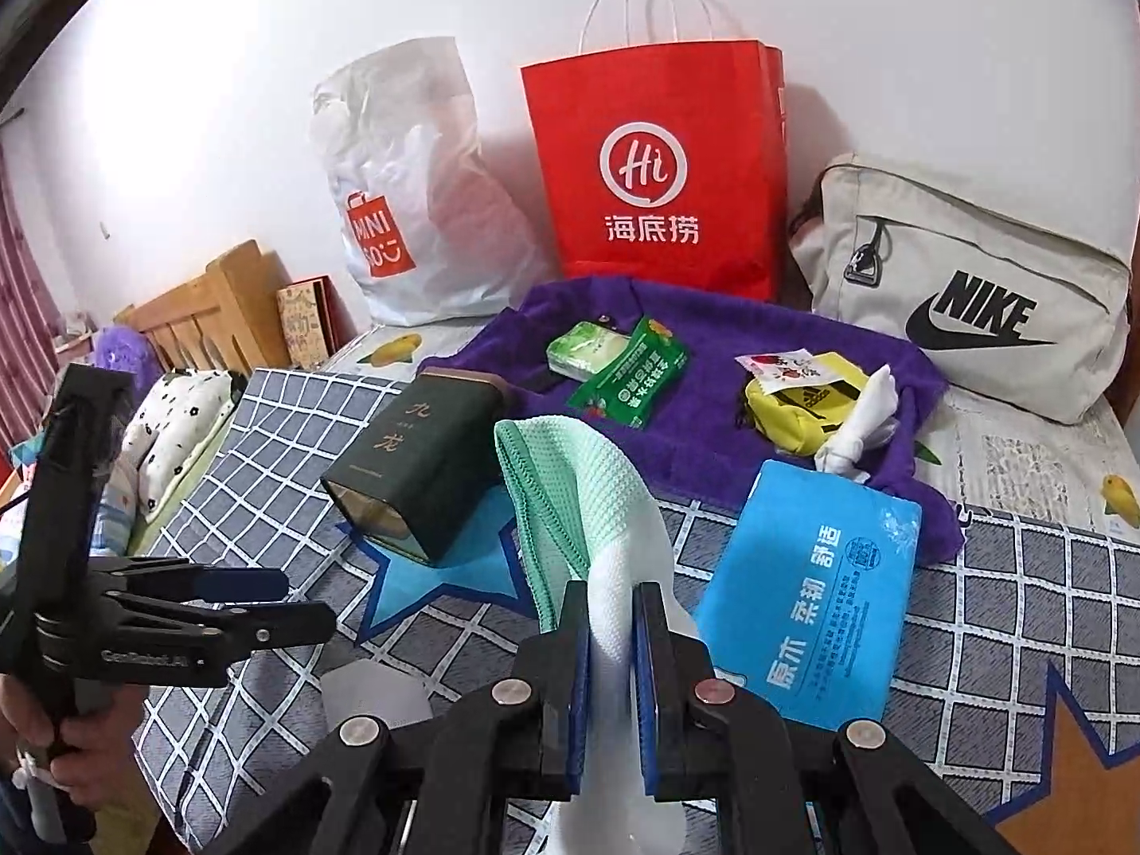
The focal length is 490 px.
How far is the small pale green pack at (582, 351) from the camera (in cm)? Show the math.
True span: about 5.9 cm
Edge pixels: (554, 372), (612, 330)
Apparent span = sqrt((612 - 554)^2 + (372 - 330)^2) = 72 px
Depth = focal length * true span / apparent span = 490 * 5.9 / 72 = 40.2 cm
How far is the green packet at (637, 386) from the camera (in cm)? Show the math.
True span: about 4.4 cm
Edge pixels: (611, 362), (655, 402)
Apparent span = sqrt((655 - 611)^2 + (402 - 362)^2) = 59 px
Depth = focal length * true span / apparent span = 490 * 4.4 / 59 = 36.5 cm
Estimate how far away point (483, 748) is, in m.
0.06
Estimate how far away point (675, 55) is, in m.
0.30
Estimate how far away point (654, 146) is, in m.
0.36
